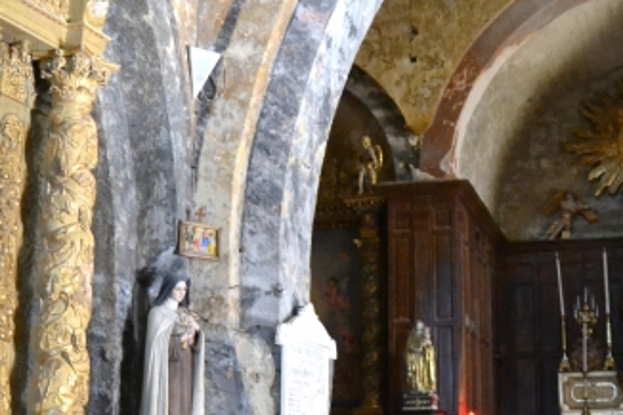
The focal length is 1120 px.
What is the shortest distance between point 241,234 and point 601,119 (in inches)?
382

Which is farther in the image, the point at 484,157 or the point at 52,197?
the point at 484,157

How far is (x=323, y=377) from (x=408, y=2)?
6899mm

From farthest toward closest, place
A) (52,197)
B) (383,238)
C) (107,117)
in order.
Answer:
(383,238) > (107,117) > (52,197)

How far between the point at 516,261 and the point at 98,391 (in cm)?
1004

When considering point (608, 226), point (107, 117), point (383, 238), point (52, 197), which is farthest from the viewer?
point (608, 226)

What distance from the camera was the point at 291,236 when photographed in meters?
8.25

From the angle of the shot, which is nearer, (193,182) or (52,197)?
(52,197)

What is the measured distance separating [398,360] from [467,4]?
4494mm

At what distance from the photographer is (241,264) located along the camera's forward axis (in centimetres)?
798

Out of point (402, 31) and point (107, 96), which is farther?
point (402, 31)

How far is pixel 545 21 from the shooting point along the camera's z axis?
14118 millimetres

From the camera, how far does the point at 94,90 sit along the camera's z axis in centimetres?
599

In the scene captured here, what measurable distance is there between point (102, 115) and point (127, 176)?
17.4 inches

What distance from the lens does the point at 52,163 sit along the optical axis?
573 centimetres

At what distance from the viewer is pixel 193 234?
7.69 meters

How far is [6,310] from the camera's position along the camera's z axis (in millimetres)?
5517

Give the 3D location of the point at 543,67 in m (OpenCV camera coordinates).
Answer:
(3.21, -1.93, 15.47)

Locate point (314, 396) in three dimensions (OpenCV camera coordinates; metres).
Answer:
(0.02, 1.40, 8.28)

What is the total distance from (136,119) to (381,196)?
6203 millimetres

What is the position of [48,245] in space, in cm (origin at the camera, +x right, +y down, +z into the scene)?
(-128, 19, 563)

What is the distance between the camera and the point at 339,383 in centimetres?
1360

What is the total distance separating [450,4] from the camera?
1403 centimetres
